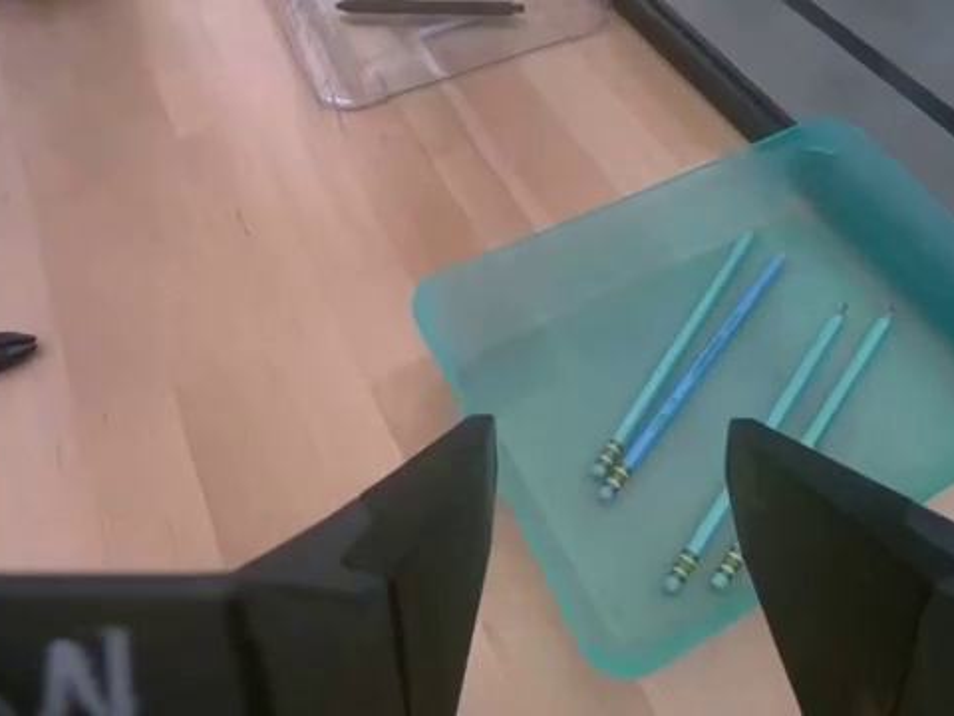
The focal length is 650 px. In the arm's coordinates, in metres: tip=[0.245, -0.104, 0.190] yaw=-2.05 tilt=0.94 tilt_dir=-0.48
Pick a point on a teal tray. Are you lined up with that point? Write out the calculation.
Teal tray: at (905, 219)
Spot straight below the gripper: (574, 652)
Gap right in the picture ~ 0.177 m
Gap up in the picture ~ 0.200 m
Picture right, in the arm's axes = (cos(yaw), sin(yaw)) = (cos(-2.05), sin(-2.05)) = (-0.461, -0.887)
Picture up, in the arm's axes = (-sin(yaw), cos(yaw)) = (0.887, -0.461)
Move = gap right * picture right + gap up * picture up = 0.177 * (-0.461, -0.887) + 0.200 * (0.887, -0.461) = (0.096, -0.249) m
New position = tip + move = (0.245, -0.104) + (0.096, -0.249) = (0.341, -0.353) m
Distance to move = sqrt(0.096**2 + (-0.249)**2) = 0.267 m
Lined up (within 0.02 m)? 0.267 >= 0.02, so no
